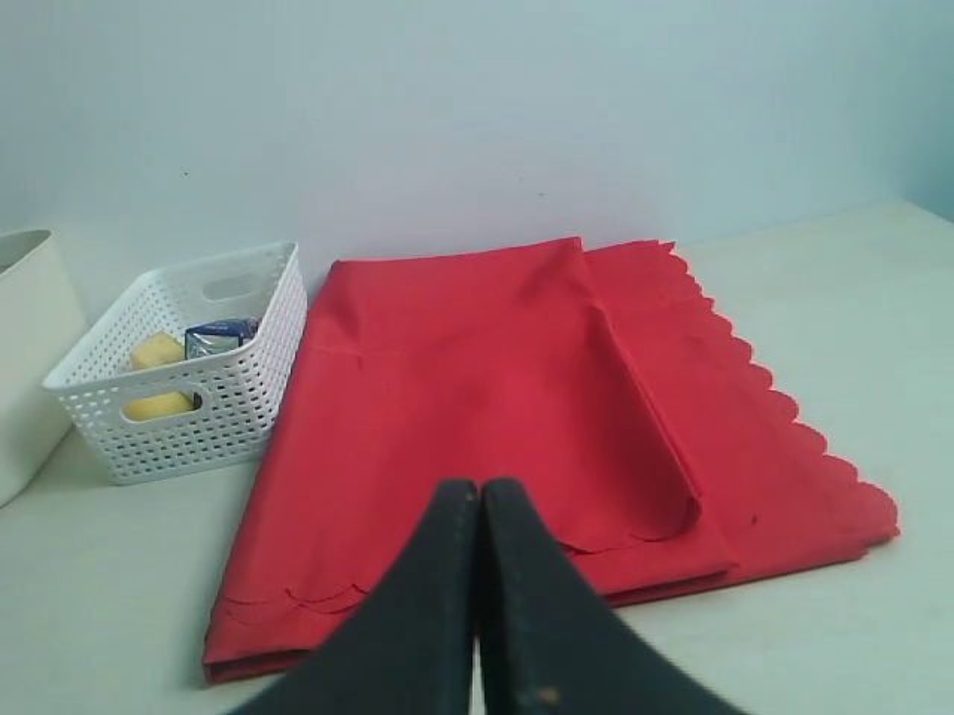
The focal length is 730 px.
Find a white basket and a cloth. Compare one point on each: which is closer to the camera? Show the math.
White basket: pixel (249, 283), depth ≈ 67.0 cm
Cloth: pixel (577, 373), depth ≈ 52.1 cm
Depths: 52.1 < 67.0
Answer: cloth
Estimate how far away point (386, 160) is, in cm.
64.0
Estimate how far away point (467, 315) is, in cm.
61.9
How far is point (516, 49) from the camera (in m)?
0.605
